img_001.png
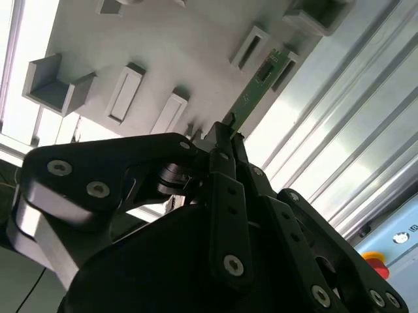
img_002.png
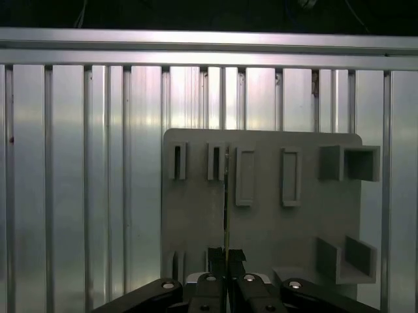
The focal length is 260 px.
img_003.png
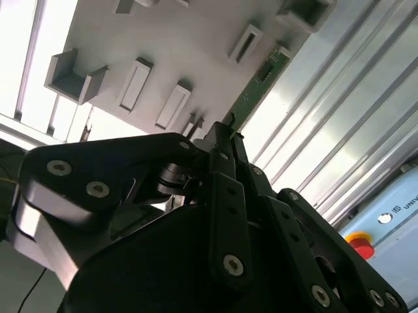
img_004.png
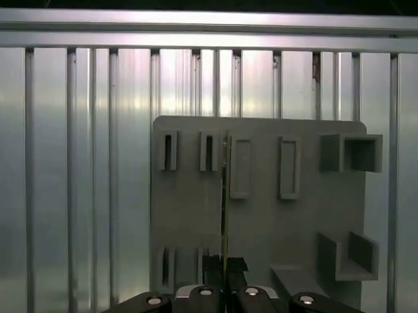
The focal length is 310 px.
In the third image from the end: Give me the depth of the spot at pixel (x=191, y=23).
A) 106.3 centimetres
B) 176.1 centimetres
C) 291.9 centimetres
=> A
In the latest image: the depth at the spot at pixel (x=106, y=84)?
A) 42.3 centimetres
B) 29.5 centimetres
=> B
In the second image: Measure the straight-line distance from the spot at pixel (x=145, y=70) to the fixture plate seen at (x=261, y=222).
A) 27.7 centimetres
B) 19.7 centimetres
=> B
